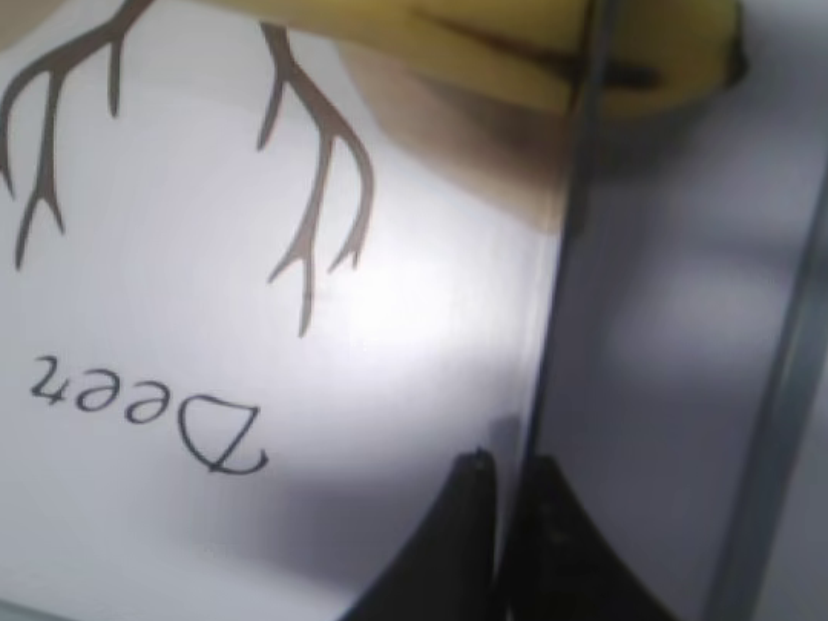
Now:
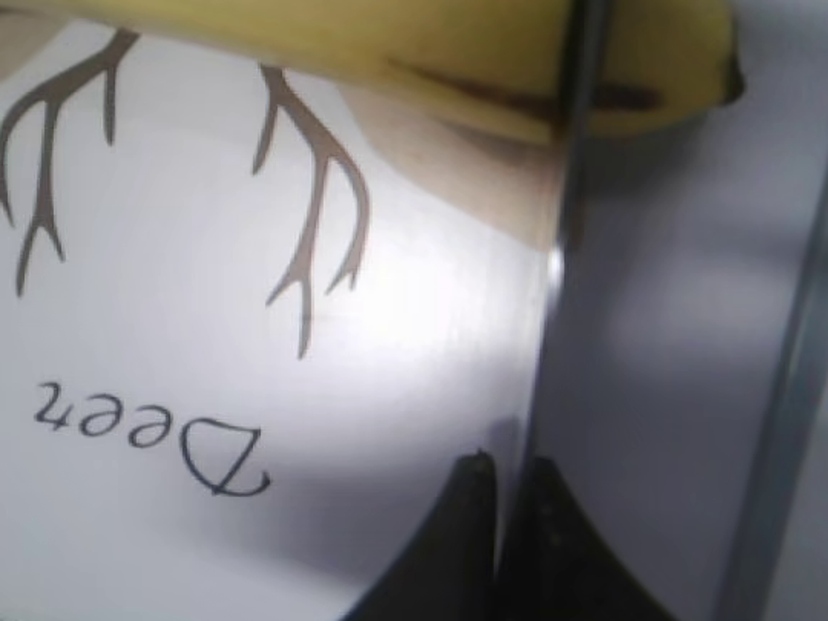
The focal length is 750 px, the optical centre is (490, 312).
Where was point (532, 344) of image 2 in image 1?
[537, 334]
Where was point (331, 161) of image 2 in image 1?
[337, 138]
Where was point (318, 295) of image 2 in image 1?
[320, 273]
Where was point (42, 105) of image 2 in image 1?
[45, 76]
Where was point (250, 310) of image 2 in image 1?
[251, 288]
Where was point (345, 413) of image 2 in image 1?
[344, 393]
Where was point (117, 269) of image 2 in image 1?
[118, 243]
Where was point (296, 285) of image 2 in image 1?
[299, 263]
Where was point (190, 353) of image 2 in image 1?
[190, 329]
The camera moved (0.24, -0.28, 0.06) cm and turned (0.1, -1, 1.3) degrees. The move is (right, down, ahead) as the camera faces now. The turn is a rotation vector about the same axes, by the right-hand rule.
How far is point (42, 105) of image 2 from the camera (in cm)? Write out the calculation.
In image 1: (45, 76)
Lens distortion: small
Without the rotation = (45, 76) rotated by (-0.1, 1, -1.3) degrees = (58, 90)
Parallax in x = 58 - 42 = 16 px
Pixels from centre = 58 - 490 = -432 px
Depth = (focal length * move right - pixels from centre * move ahead) / parallax = (750 * 0.24 - (-432) * 0.06) / 16 = (180 - (-25.92)) / 16 = 205.92 / 16 = 12.9 cm
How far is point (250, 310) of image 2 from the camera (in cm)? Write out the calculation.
In image 1: (251, 288)
Lens distortion: small
Without the rotation = (251, 288) rotated by (-0.1, 1, -1.3) degrees = (265, 295)
Parallax in x = 265 - 250 = 15 px
Pixels from centre = 265 - 490 = -225 px
Depth = (focal length * move right - pixels from centre * move ahead) / parallax = (750 * 0.24 - (-225) * 0.06) / 15 = (180 - (-13.5)) / 15 = 193.5 / 15 = 12.9 cm
